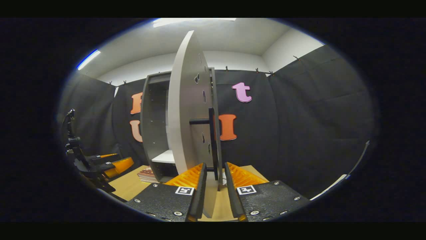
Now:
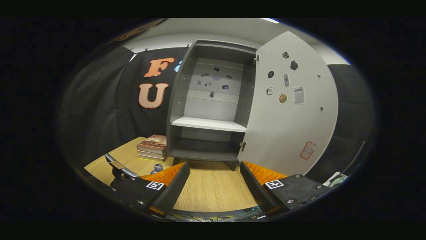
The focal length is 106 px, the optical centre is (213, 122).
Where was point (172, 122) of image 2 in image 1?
[152, 159]
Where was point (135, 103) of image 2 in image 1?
[131, 137]
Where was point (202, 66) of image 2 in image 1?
hidden
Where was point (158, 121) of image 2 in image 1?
hidden
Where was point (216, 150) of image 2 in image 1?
hidden
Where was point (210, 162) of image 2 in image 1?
hidden
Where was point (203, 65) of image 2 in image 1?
hidden
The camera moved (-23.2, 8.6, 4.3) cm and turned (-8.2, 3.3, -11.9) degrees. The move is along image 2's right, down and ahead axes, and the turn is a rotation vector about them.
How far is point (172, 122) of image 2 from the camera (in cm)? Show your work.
Same point in image 1: (152, 159)
Lens distortion: too large to triangulate
Estimated depth ≈ 49.1 cm
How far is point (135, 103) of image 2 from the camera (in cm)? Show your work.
Same point in image 1: (131, 137)
Lens distortion: too large to triangulate
Estimated depth ≈ 88.2 cm
